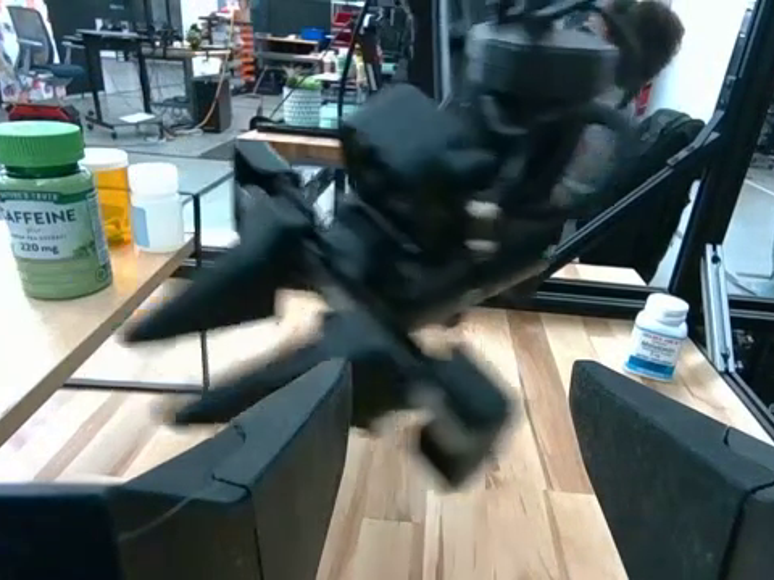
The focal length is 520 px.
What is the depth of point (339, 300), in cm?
22.0
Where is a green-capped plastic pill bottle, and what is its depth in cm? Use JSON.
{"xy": [42, 184], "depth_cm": 29.0}
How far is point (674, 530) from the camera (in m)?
0.07
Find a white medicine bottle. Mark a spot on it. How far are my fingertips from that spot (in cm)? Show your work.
Where the fingertips would meet: pixel (472, 385), depth ≈ 11.0 cm
White medicine bottle: pixel (658, 331), depth ≈ 56.1 cm
Forward = object depth - fingertip depth = 56.1 - 11.0 = 45.1 cm
Right of the fingertips ≈ 24.3 cm
Down from the fingertips ≈ 2.1 cm
Total distance = sqrt(forward^2 + right^2 + down^2) = sqrt(45.1^2 + 24.3^2 + 2.1^2) = 51.3 cm
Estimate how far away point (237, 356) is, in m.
0.55
